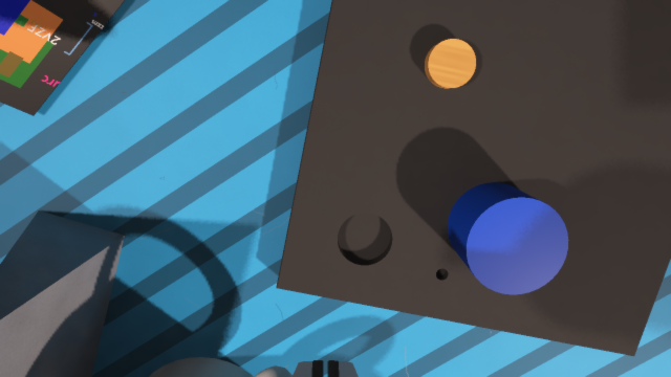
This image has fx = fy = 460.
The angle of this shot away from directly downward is 12°.
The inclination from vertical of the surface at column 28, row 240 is 0°.
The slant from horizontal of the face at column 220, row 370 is 90°.
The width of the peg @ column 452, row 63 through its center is 2cm.
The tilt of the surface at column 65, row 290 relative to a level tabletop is 90°.
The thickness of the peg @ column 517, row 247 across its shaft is 4cm.
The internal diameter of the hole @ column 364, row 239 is 2cm.
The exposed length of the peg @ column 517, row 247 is 3cm.
